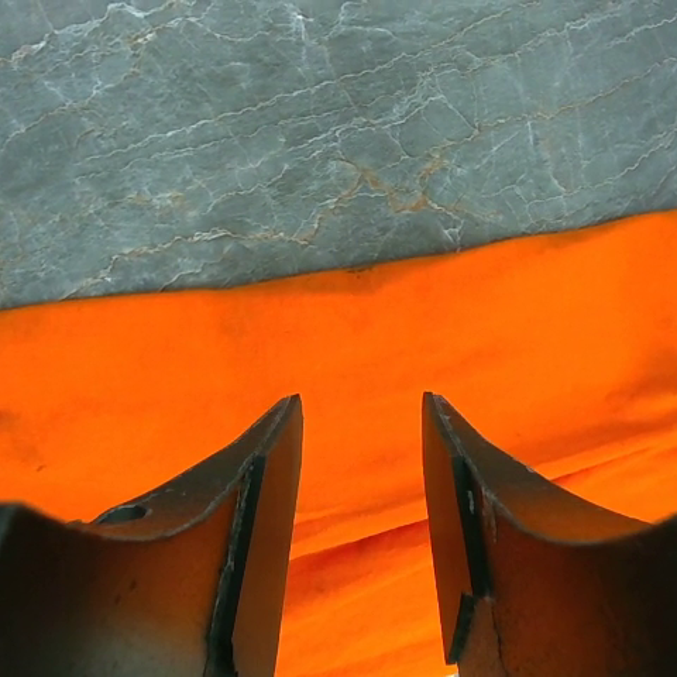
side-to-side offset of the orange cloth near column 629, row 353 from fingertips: Right 0.126 metres.
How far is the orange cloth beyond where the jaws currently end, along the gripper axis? Approximately 0.079 metres.
